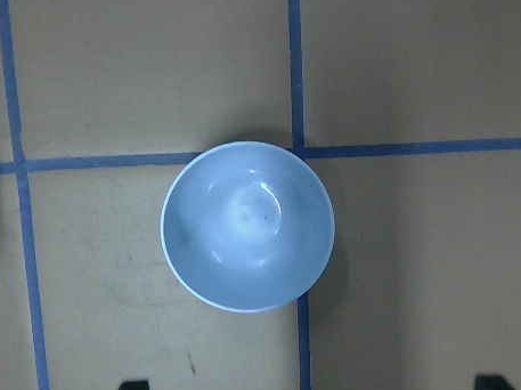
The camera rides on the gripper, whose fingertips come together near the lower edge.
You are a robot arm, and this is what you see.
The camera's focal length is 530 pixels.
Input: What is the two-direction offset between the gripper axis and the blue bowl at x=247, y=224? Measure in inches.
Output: 1.3 to the left / 0.0 up
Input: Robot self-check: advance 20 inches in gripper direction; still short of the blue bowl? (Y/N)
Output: N
